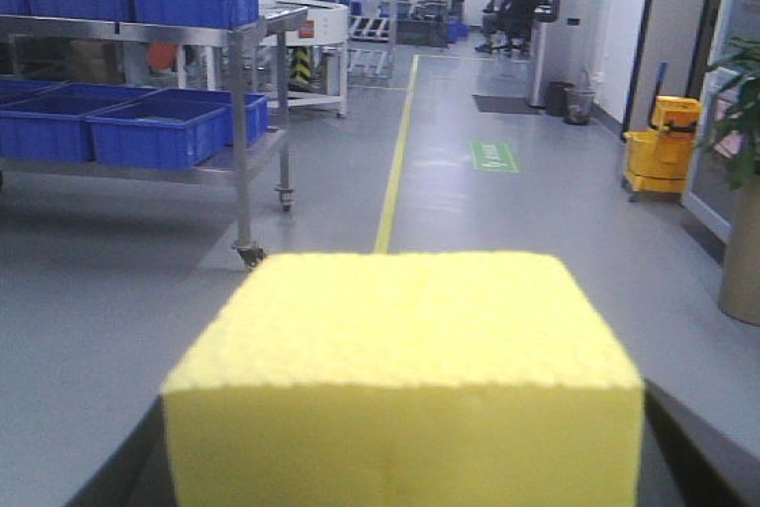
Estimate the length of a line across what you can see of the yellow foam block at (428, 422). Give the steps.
True span ~ 5.4 cm
Endpoints: (167, 422), (640, 422)
Span in pixels = 640 - 167 = 473 px
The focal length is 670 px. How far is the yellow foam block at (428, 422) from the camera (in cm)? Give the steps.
Distance from the camera = focal length * true span / span in pixels = 670 * 5.4 / 473 = 7.6 cm
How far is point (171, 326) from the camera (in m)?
2.071
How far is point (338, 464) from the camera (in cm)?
8.7
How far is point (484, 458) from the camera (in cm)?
8.2
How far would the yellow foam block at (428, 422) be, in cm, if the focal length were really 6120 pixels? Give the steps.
Distance from the camera = focal length * true span / span in pixels = 6120 * 5.4 / 473 = 69.9 cm
